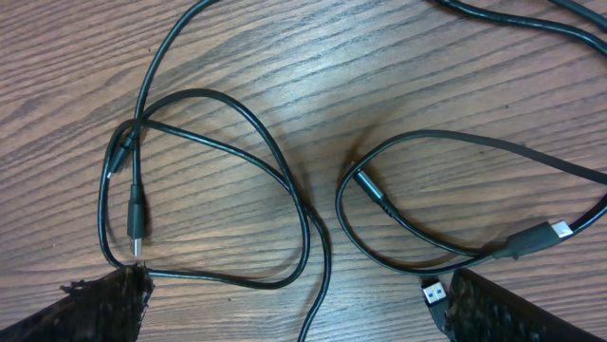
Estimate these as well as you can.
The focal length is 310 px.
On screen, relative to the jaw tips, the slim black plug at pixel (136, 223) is higher.
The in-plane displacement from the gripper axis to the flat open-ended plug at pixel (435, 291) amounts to 86 mm right and 81 mm down.
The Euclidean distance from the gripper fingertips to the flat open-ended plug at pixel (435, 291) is 140 mm.
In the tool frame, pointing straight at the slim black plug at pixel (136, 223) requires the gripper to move down.
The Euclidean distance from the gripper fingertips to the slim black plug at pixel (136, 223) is 162 mm.
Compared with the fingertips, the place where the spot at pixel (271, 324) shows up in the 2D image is lower.
